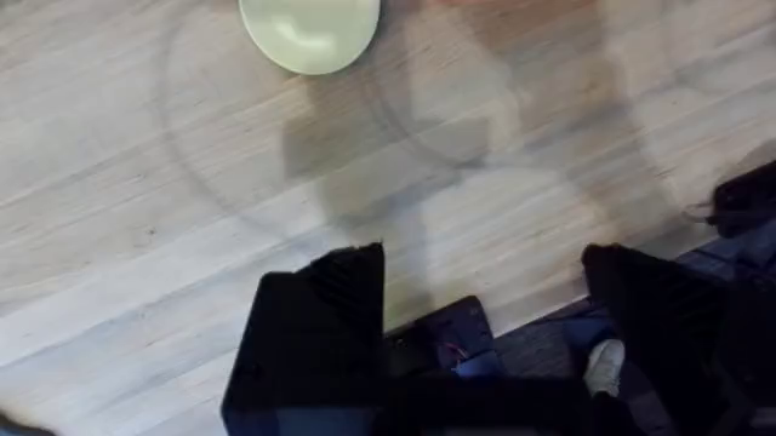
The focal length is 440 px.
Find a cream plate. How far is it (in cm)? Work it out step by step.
Location: (309, 30)
Edges: (251, 38), (372, 38)
Size in pixels = 372 − 251 = 121 px
Actual size ≈ 10.2 cm
Distance = focal length × actual size / size in pixels = 440 × 10.2 / 121 = 37.1 cm
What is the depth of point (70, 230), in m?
0.408
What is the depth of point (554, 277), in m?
0.513
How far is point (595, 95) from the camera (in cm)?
44.1
